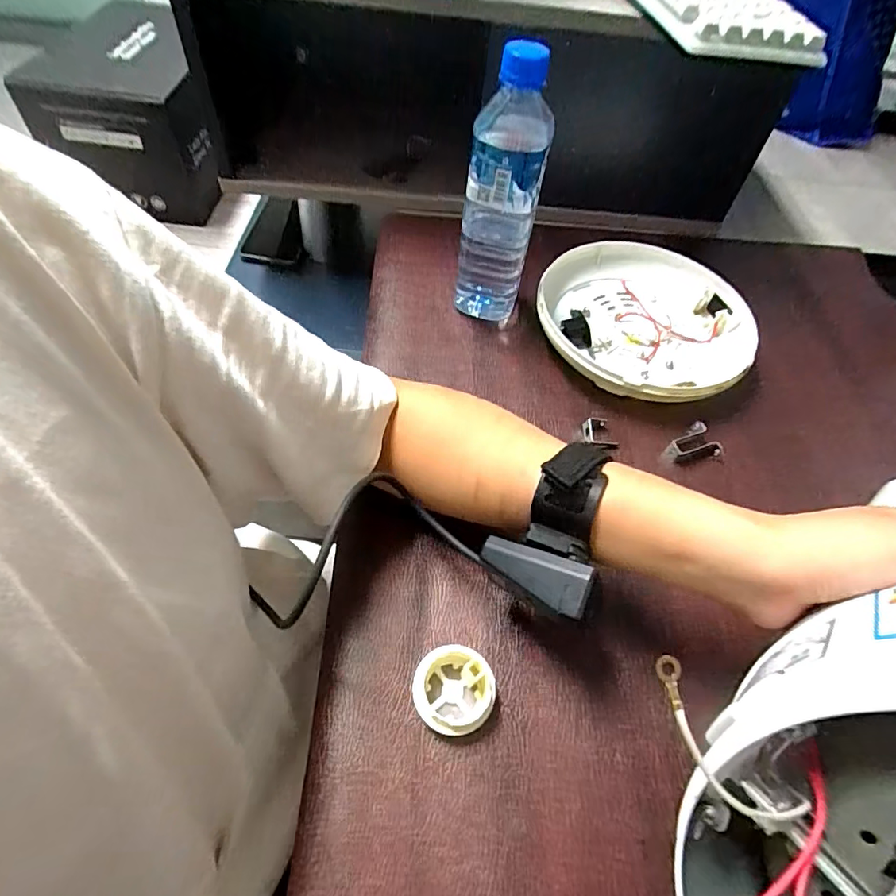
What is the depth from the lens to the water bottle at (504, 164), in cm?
44.0
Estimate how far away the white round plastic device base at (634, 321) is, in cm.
49.7
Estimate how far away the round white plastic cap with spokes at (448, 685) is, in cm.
30.4
